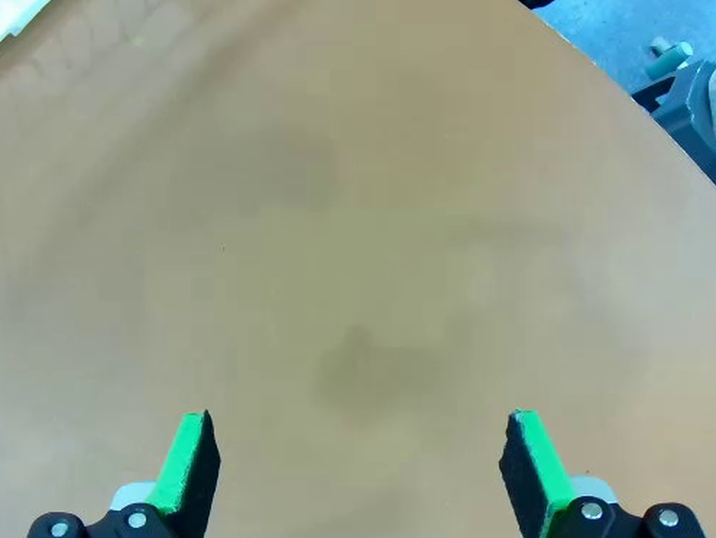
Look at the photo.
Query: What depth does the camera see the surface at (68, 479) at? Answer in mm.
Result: 271 mm
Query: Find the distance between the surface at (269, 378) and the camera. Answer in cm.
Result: 30.0 cm
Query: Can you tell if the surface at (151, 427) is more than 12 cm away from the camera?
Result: Yep
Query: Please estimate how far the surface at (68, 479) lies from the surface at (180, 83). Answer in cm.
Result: 26.1 cm
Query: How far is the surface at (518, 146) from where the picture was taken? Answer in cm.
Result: 34.7 cm
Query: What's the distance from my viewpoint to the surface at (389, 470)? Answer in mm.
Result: 303 mm
